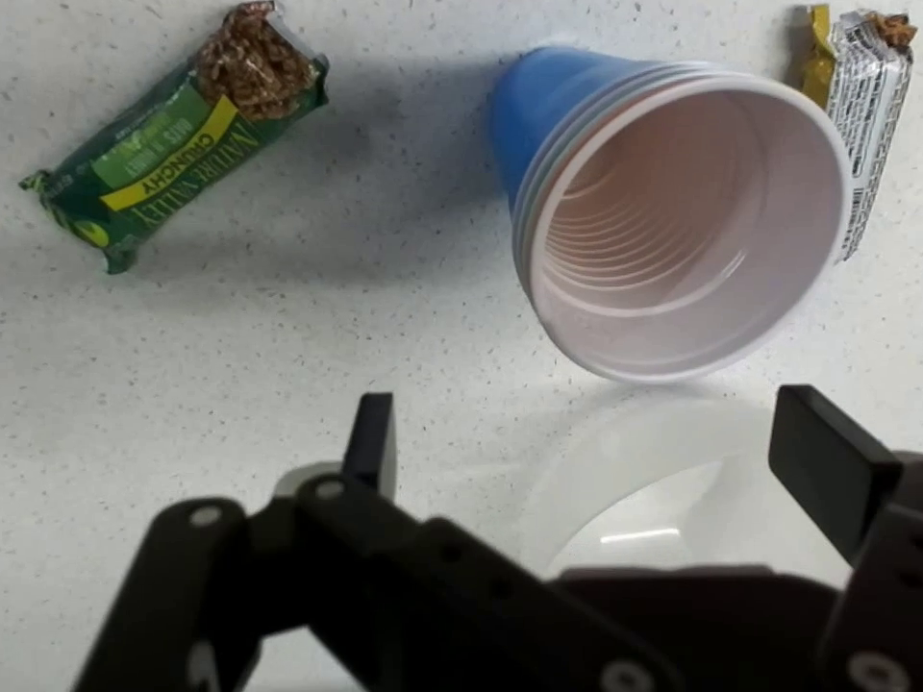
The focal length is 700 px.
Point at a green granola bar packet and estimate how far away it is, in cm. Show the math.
Pixel: (166, 154)
Edges: (68, 230), (296, 39)
Size in the image = sqrt((296 - 68)^2 + (230 - 39)^2) = 297 px
Physical size ≈ 12.0 cm
Depth = focal length * physical size / size in the image = 700 * 12.0 / 297 = 28.3 cm
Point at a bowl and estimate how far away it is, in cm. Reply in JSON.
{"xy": [600, 500], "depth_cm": 35.0}
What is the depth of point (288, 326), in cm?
34.7
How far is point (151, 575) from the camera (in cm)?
9.6
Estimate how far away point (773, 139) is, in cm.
20.4
